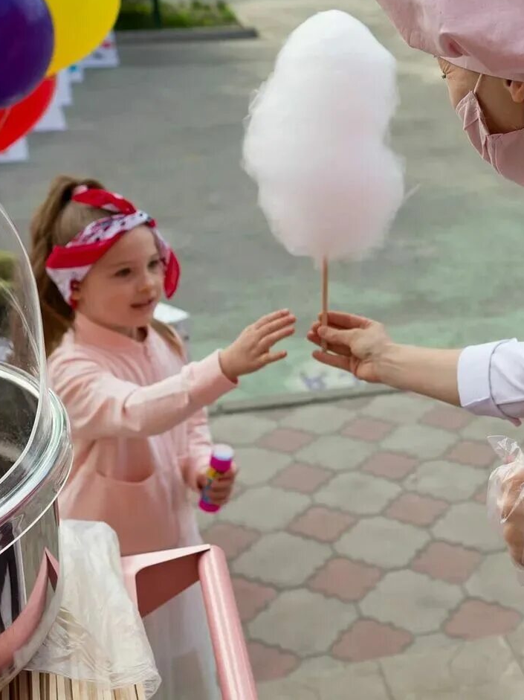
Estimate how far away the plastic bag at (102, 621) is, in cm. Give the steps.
Endpoints: (98, 521), (98, 687)
Real span: about 20.0 cm
Span in pixels = 687 - 521 = 166 px
Focal length: about 980 px
Distance from the camera = focal length * real span / span in pixels = 980 * 20.0 / 166 = 118.1 cm
